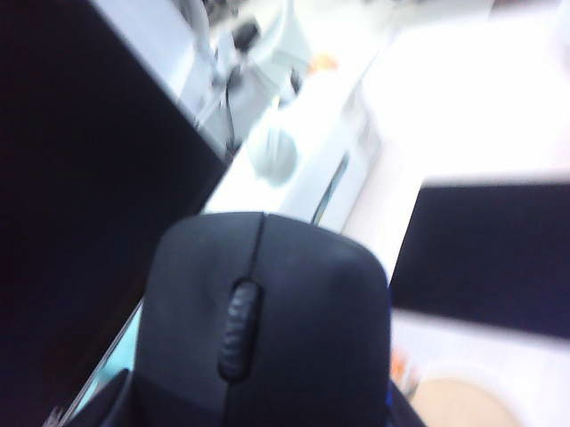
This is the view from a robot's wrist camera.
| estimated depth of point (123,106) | 12.7 in |
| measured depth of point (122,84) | 12.6 in |
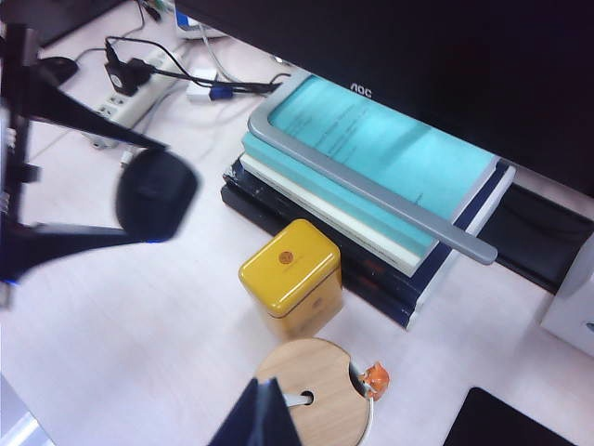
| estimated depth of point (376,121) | 19.5 in |
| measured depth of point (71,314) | 20.3 in |
